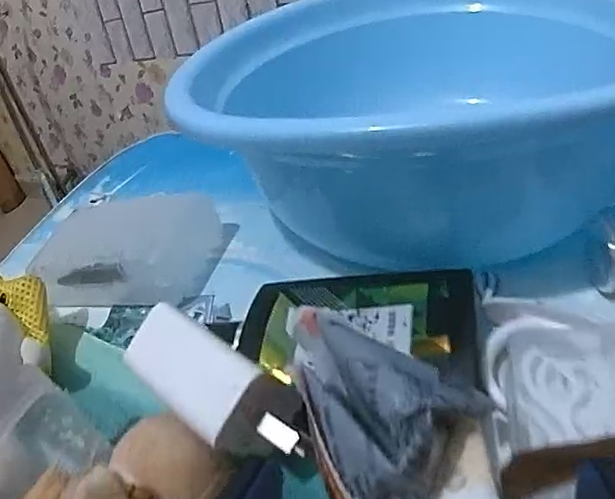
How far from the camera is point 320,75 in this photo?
13.00 inches

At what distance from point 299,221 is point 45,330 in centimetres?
13.9

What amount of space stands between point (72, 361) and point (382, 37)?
0.896 ft

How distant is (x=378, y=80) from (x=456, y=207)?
0.619ft

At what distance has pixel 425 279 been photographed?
19.5cm

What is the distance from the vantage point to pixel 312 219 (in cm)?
22.3

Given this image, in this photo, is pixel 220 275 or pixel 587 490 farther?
pixel 220 275

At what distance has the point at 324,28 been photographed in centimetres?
32.7

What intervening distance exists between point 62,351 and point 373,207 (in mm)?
186

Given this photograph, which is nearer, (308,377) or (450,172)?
(308,377)

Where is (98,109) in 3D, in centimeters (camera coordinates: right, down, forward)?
(-58.8, -39.2, 134.1)

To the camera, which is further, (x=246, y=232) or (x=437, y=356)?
(x=246, y=232)

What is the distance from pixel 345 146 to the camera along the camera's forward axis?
15.0cm

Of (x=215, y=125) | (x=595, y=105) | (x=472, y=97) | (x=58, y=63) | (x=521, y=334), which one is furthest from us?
(x=58, y=63)

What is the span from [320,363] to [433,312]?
58 mm

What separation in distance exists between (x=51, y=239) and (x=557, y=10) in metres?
0.34

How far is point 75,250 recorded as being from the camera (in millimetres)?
277

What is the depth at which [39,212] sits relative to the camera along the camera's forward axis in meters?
1.81

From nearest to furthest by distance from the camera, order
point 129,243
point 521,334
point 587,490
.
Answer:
point 587,490 < point 521,334 < point 129,243

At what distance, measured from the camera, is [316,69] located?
1.078ft

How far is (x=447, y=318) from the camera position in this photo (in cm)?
17.6

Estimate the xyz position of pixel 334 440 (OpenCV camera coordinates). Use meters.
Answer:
(0.006, 0.048, 0.128)

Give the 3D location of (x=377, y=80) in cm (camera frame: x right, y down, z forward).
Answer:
(4.3, -11.5, 34.2)
